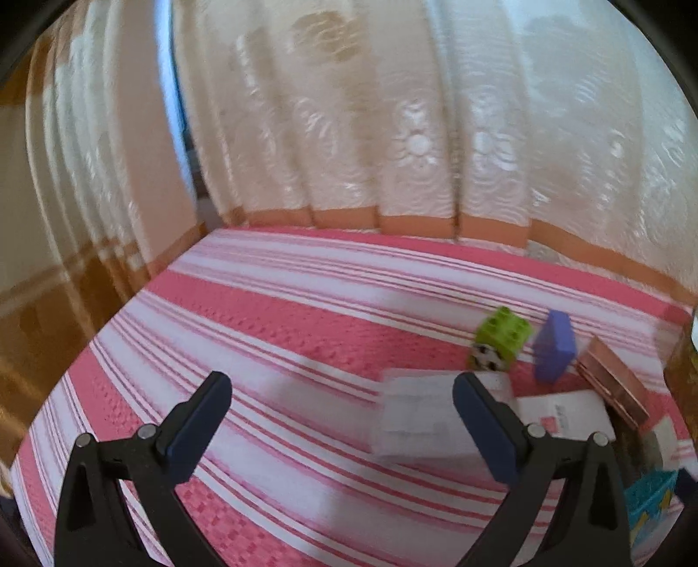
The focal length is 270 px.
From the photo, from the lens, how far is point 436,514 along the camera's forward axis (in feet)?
0.330

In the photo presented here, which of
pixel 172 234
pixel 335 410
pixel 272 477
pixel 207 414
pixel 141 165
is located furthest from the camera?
pixel 172 234

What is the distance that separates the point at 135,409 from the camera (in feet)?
0.538

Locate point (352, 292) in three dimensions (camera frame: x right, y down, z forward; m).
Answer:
(0.010, -0.005, 0.251)

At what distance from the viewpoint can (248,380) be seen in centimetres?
18.5

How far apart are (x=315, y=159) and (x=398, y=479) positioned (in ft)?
1.082

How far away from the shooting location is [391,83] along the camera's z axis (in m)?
0.190

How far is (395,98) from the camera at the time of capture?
7.92 inches

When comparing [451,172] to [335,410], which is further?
[451,172]

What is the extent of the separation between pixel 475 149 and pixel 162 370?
0.362m

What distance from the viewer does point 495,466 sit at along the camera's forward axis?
0.065m

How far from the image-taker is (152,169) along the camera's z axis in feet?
0.950

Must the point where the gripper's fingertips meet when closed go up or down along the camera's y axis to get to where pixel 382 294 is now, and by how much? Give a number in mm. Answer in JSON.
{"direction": "up", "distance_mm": 39}

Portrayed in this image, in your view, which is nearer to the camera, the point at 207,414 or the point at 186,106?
the point at 207,414

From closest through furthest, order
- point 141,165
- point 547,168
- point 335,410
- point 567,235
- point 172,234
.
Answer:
point 335,410 < point 547,168 < point 567,235 < point 141,165 < point 172,234

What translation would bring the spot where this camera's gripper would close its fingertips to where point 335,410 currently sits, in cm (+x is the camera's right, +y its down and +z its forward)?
(-0.4, 3.7, 3.1)

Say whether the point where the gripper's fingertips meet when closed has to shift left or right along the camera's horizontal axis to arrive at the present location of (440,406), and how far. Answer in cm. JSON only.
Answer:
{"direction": "right", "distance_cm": 5.4}

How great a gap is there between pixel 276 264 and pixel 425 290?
0.174 metres

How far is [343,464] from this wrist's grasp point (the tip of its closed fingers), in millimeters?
61

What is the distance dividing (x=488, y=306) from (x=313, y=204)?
0.828 ft

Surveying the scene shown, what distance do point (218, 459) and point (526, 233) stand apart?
0.364 m

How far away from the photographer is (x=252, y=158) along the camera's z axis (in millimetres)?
317

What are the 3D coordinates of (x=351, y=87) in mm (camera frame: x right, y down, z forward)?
(10, -225, 219)

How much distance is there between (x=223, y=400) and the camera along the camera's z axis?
92mm

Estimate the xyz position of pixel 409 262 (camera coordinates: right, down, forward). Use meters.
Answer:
(0.074, -0.039, 0.280)

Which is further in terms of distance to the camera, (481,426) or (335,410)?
(335,410)

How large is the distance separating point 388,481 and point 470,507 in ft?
0.166
